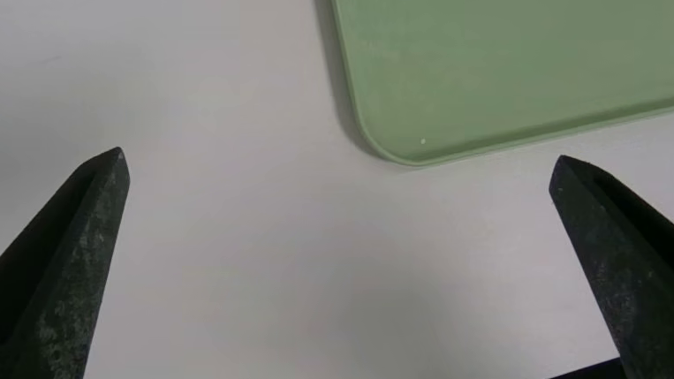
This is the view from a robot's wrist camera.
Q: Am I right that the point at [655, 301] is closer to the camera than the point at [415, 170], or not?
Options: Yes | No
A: Yes
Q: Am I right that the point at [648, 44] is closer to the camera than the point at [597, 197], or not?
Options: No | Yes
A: No
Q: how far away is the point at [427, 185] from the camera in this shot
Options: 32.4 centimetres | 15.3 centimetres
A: 32.4 centimetres
